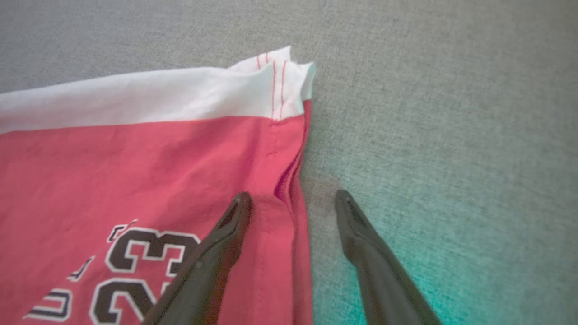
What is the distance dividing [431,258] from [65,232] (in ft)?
0.540

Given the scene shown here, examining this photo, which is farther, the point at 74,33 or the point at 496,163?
the point at 74,33

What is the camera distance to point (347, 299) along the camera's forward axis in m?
0.086

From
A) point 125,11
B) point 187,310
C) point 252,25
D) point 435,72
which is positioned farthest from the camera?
point 125,11

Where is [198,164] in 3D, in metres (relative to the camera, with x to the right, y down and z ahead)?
(-0.042, -0.007, 0.103)

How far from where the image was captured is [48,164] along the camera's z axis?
114mm

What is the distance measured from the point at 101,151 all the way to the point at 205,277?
99 mm

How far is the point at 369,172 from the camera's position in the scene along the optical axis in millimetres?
98

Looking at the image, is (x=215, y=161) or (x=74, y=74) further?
(x=74, y=74)

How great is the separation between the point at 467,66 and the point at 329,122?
0.077m

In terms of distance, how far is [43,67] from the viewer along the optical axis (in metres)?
0.160

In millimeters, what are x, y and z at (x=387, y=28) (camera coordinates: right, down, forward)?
(55, -86, 123)

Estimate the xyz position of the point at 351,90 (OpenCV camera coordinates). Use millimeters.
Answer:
(31, -45, 112)

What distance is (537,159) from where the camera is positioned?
0.298 ft

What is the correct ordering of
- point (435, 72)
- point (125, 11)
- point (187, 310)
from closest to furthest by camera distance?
point (187, 310) → point (435, 72) → point (125, 11)

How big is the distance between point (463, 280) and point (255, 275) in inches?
3.16

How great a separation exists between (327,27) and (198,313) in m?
0.151

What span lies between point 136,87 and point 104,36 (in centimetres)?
10.0

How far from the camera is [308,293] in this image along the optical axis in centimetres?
8.7

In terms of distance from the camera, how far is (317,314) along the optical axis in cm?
8.7

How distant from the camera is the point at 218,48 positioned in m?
0.134

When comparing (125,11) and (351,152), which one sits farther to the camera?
(125,11)

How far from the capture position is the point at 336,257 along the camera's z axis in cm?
9.1
